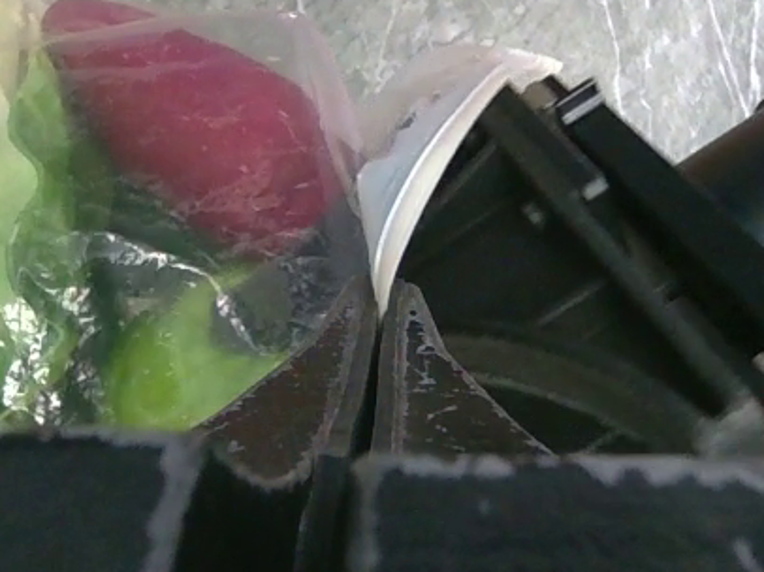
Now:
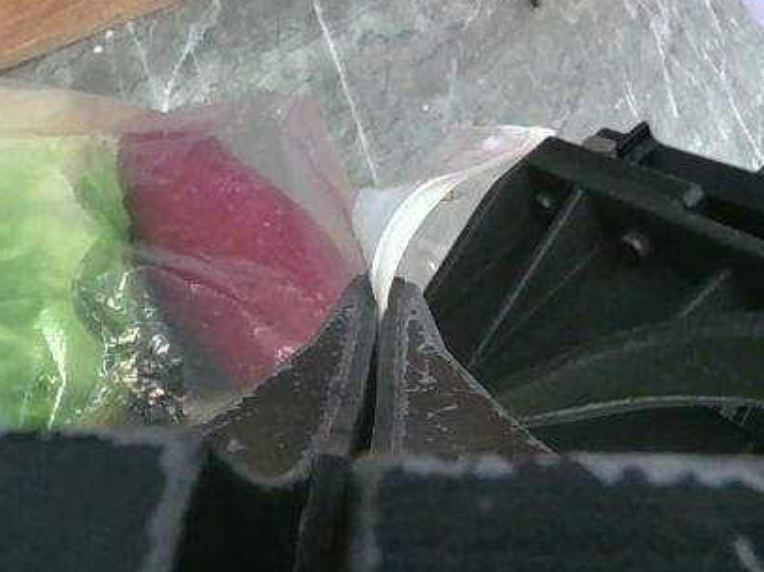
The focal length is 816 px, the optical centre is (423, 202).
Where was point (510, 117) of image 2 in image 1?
[469, 1]
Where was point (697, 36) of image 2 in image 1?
out of view
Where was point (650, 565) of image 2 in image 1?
on the gripper
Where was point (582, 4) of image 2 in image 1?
out of view
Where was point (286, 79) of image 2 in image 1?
out of view
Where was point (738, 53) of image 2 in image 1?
out of view
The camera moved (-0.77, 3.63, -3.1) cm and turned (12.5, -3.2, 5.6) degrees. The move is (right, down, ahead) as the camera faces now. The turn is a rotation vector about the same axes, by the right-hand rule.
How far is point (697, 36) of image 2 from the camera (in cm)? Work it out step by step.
In image 1: out of view, so can't triangulate
Depth ≈ 65.3 cm
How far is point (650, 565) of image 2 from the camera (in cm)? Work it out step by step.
In image 1: it moves with the camera, so can't triangulate
Depth ≈ 3.1 cm
